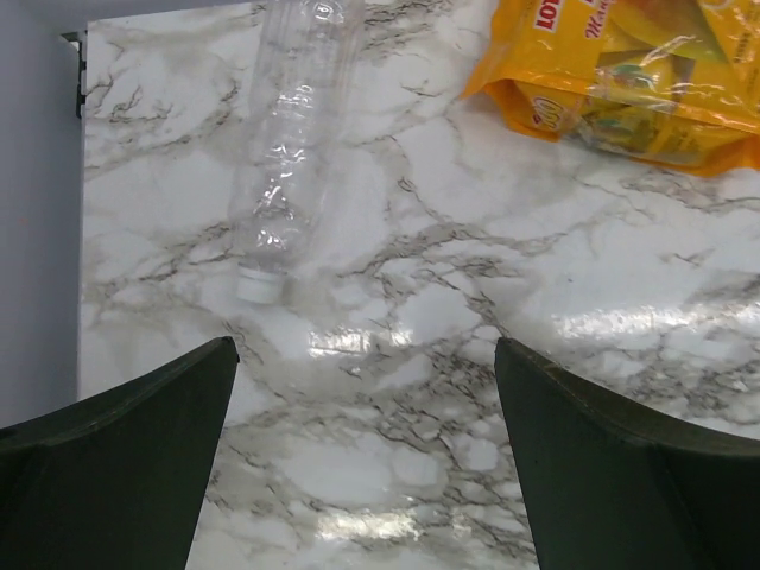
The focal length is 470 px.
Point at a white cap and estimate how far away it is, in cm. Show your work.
Position in the image: (259, 287)
Endpoints: (238, 282), (281, 291)
Apparent size = sqrt((281 - 238)**2 + (291 - 282)**2) = 44 px
True size ~ 2.8 cm
Depth = focal length * true size / apparent size = 470 * 2.8 / 44 = 29.9 cm
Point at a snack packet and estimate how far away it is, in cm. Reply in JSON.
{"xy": [650, 80], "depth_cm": 26.0}
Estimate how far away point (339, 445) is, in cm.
32.0
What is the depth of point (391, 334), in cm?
32.3
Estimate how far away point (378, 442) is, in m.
0.317
